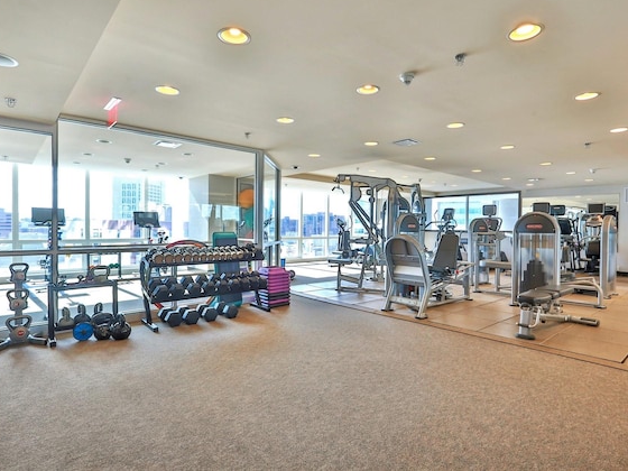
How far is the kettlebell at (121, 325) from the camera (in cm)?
405.9
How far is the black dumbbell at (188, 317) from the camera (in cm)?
468.8
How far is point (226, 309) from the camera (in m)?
5.070
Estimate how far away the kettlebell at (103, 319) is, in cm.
413.7
